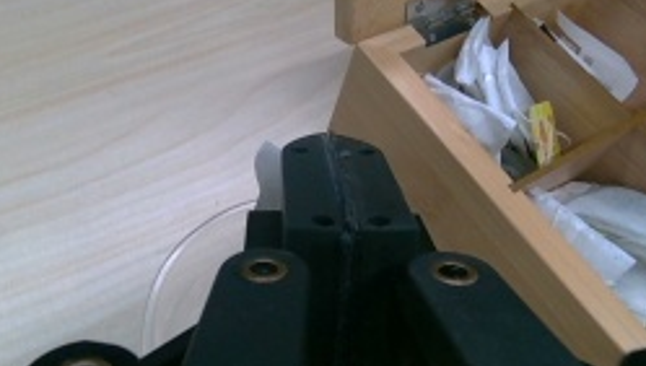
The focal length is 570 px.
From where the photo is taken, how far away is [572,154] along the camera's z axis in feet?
0.694

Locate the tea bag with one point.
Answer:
(268,167)

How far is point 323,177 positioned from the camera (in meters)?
0.105

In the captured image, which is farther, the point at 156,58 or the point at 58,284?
the point at 156,58

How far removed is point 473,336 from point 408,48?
17.7cm

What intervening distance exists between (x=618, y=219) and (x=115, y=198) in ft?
0.666

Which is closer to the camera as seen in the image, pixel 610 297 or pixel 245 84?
pixel 610 297

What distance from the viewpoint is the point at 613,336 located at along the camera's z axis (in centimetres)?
17.6

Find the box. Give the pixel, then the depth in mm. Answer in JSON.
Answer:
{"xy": [403, 105], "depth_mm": 214}

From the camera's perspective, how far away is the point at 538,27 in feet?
0.816

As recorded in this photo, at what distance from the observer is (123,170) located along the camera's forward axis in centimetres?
25.8

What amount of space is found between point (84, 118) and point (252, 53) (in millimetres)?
99

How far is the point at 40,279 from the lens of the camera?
22.5 centimetres

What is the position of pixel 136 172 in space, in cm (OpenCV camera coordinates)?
(-8.8, -0.5, 25.9)

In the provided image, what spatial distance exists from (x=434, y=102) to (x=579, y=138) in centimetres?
7.8

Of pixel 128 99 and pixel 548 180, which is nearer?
pixel 548 180

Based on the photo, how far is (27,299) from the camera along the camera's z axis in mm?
219

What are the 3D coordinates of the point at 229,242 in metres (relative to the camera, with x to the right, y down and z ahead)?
(-0.042, 0.026, 0.249)

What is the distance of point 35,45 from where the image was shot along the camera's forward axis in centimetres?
28.9
